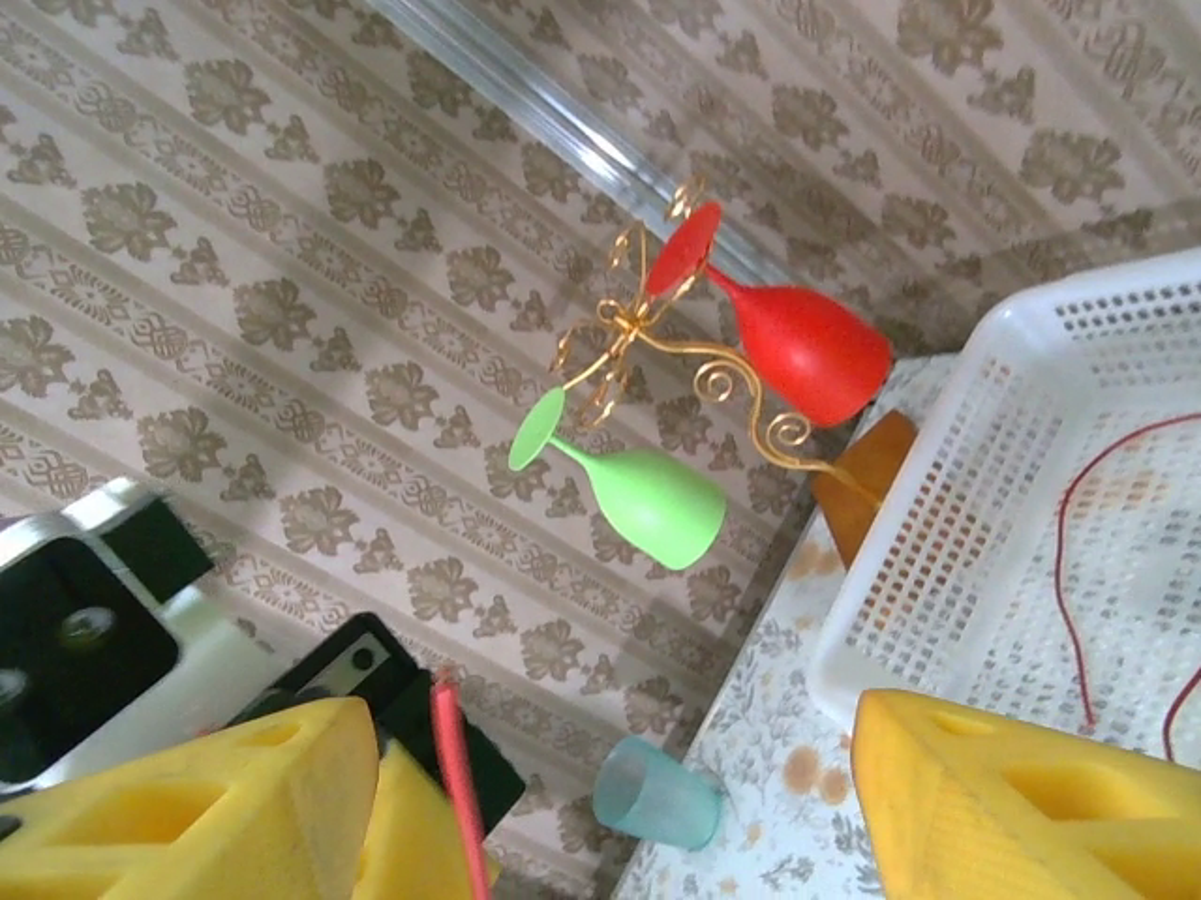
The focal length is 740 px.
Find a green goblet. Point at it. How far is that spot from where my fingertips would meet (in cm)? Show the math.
Where the fingertips would meet: pixel (615, 728), depth ≈ 9.3 cm
Green goblet: pixel (665, 507), depth ≈ 59.1 cm
Ahead = object depth - fingertip depth = 59.1 - 9.3 = 49.8 cm
Right of the fingertips ≈ 4.6 cm
Down from the fingertips ≈ 1.1 cm
Straight-line distance = √(ahead² + right² + down²) = √(49.8² + 4.6² + 1.1²) = 50.0 cm
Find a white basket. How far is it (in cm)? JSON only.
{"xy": [944, 610], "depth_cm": 53.5}
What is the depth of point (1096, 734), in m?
0.431
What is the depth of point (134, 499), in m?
0.170
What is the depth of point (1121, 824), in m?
0.060
